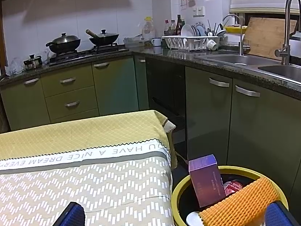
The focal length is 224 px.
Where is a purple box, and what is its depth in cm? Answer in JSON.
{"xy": [206, 181], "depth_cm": 40.3}
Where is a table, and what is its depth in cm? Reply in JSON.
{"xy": [36, 195], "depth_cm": 36.9}
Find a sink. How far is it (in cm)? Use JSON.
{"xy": [293, 74], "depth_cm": 84.3}
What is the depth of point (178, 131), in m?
1.559
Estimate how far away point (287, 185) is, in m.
0.799
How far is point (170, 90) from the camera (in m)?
1.480
